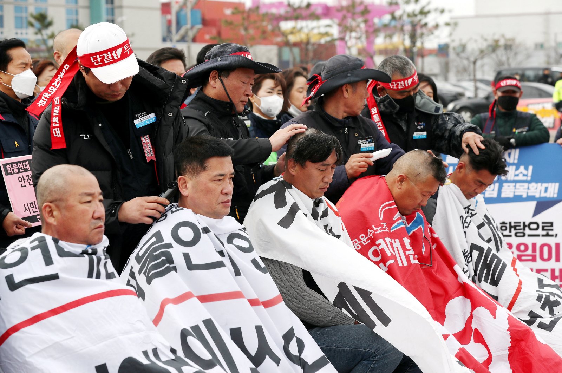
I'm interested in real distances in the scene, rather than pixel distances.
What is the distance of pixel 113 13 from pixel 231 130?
3000 centimetres

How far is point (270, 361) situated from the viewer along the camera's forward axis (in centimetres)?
249

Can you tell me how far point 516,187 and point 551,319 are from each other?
74.6 inches

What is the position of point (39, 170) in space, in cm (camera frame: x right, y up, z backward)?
(-104, 7, -270)

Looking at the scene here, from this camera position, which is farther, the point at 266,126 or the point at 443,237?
the point at 266,126

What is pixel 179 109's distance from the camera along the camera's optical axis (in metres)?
3.09

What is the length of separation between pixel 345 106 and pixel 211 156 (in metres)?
1.28

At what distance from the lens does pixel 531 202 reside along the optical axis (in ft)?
17.3

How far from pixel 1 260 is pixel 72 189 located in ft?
1.11

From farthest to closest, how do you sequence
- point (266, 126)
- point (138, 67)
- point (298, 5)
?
point (298, 5), point (266, 126), point (138, 67)

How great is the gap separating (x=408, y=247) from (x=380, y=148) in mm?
800

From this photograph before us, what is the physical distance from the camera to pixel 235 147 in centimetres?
306

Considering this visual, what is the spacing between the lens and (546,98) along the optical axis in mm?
17734

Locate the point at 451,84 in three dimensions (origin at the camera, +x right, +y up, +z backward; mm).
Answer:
(7090, 4236, -26156)

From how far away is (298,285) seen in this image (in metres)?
2.99

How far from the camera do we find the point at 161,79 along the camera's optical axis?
9.87 feet

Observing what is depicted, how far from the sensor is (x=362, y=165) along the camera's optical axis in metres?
3.45

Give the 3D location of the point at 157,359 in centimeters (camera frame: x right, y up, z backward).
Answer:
(-43, -60, -219)

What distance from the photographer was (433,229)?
3.86 meters

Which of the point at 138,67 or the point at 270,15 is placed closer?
the point at 138,67

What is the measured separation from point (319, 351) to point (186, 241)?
738mm

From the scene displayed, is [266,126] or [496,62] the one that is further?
[496,62]

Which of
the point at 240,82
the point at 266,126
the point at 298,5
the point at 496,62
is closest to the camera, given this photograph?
the point at 240,82
